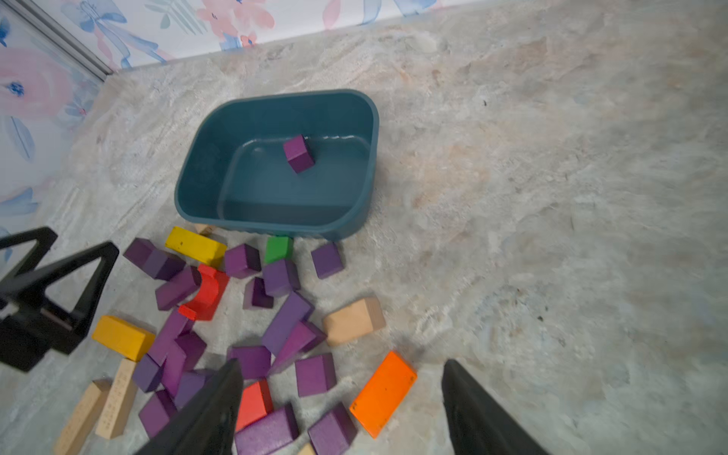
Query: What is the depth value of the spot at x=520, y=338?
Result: 0.240 m
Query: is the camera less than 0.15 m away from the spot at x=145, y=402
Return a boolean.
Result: false
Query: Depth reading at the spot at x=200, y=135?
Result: 0.335 m
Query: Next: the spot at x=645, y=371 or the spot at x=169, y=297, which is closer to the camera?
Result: the spot at x=645, y=371
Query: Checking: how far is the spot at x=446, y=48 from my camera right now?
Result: 0.386 m
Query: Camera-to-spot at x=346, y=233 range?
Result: 0.284 m
